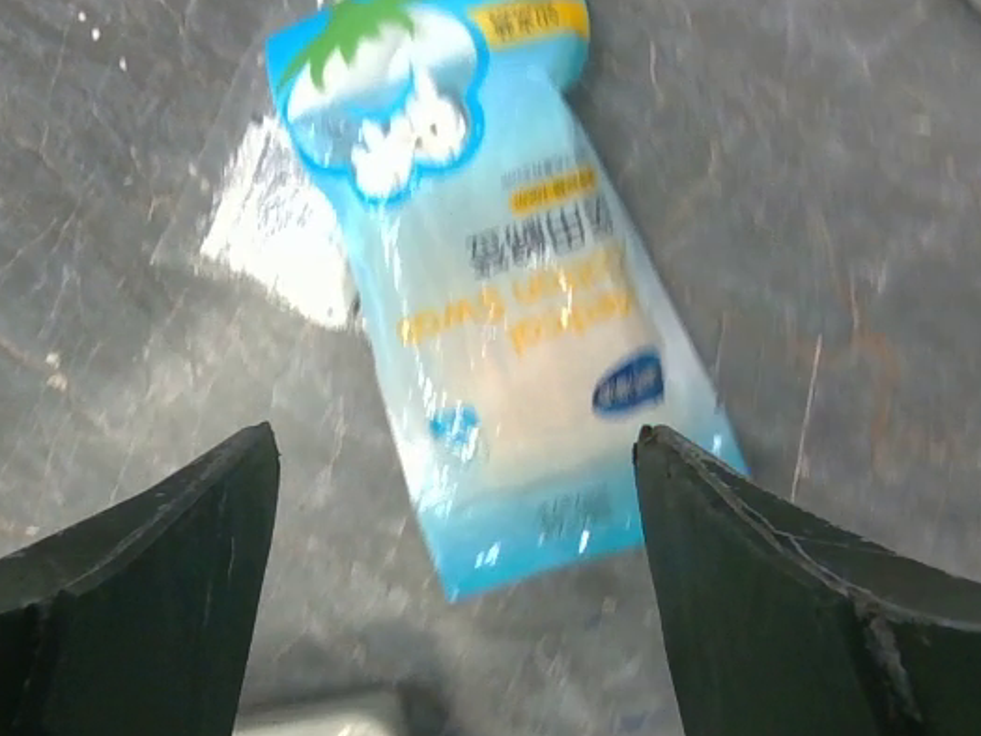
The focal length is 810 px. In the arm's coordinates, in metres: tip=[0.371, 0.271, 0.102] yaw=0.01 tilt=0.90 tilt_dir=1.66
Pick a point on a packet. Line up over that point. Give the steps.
Packet: at (535, 357)
Where the gripper would land: (485, 413)
Offset right in the picture ~ 0.014 m
Offset up in the picture ~ 0.016 m
Picture right, in the arm's axes = (cos(yaw), sin(yaw)) = (cos(0.01), sin(0.01)) = (1.000, 0.010)
Picture up, in the arm's axes = (-sin(yaw), cos(yaw)) = (-0.010, 1.000)
Move = offset right * picture right + offset up * picture up = 0.014 * (1.000, 0.010) + 0.016 * (-0.010, 1.000) = (0.014, 0.016) m
Target = tip + move = (0.371, 0.271) + (0.014, 0.016) = (0.385, 0.287) m
Distance to move = sqrt(0.014**2 + 0.016**2) = 0.021 m
Lined up to begin with (within 0.02 m)? 0.021 >= 0.02, so no
